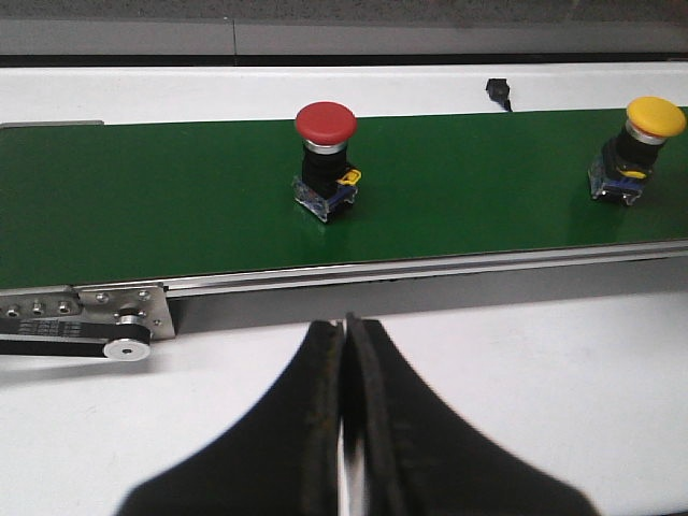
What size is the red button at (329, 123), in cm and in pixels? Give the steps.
Real span ~ 3.7 cm
Endpoints: (296, 123), (356, 123)
Span in pixels = 356 - 296 = 60 px
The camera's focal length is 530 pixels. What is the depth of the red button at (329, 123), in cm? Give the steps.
Distance = focal length * real span / span in pixels = 530 * 3.7 / 60 = 32.7 cm
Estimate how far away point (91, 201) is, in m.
0.364
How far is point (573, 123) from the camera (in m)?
0.461
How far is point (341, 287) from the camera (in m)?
0.420
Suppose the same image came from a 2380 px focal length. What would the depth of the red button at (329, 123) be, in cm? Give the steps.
Distance = focal length * real span / span in pixels = 2380 * 3.7 / 60 = 146.8 cm
